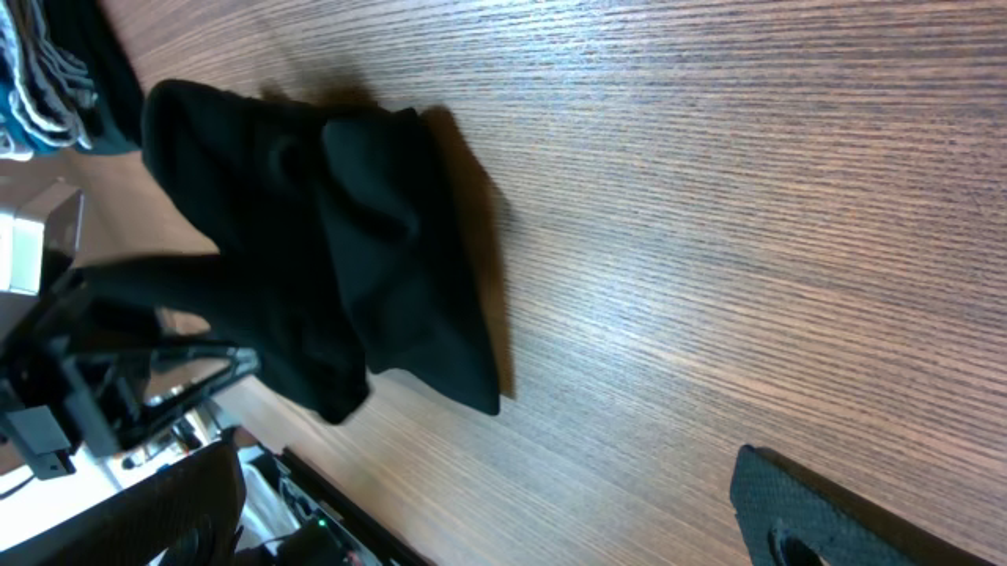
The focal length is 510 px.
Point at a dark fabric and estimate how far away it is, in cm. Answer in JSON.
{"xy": [306, 183], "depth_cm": 23.4}
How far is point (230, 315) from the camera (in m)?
0.252
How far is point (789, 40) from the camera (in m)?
0.125
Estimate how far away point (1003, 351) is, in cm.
12.6
